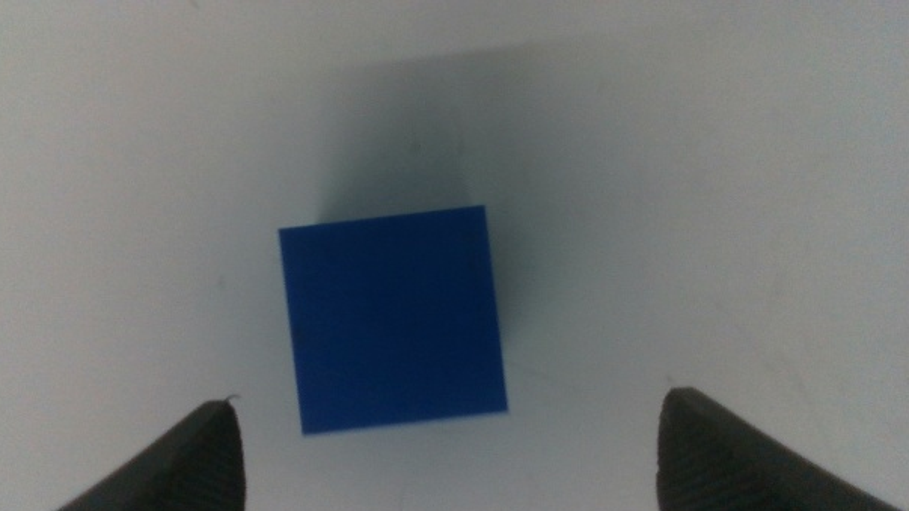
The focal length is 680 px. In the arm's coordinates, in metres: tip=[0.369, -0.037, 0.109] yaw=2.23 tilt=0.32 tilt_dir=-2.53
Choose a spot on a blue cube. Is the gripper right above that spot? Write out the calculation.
Blue cube: at (391, 273)
Where the gripper would land: (446, 381)
Offset right in the image ≈ -0.013 m
Offset up in the image ≈ 0.026 m
Image right, in the arm's axes = (cos(yaw), sin(yaw)) = (cos(2.23), sin(2.23)) = (-0.612, 0.790)
Image up, in the arm's axes = (-sin(yaw), cos(yaw)) = (-0.790, -0.612)
Move = offset right × image right + offset up × image up = -0.013 × (-0.612, 0.790) + 0.026 × (-0.790, -0.612) = (-0.013, -0.026) m
Goal = tip + move = (0.369, -0.037) + (-0.013, -0.026) = (0.356, -0.063) m
Length of the move = √((-0.013)² + (-0.026)²) = 0.029 m
Lined up (within 0.02 m)? 0.029 ≥ 0.02, so no
